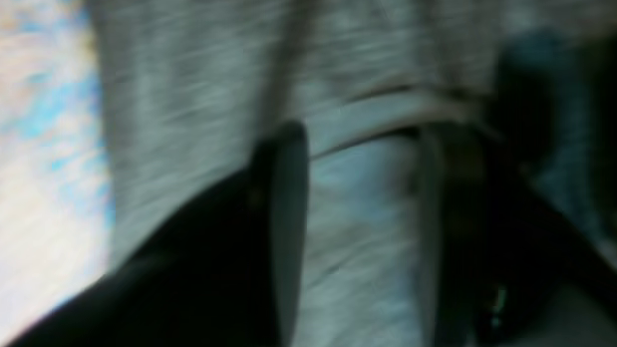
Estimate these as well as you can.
Depth estimate for the point at <96, 49>, please. Answer: 30 cm
Measure how far the point at <122, 189> and the point at <565, 173> are from each other. Answer: 23 cm
Check whether the point at <150, 169> lies at a greater depth than the point at <501, 91>. Yes or no? Answer: Yes
Which of the point at <591, 139> and the point at <122, 189> is at the front, depth-wise? Answer: The point at <591, 139>
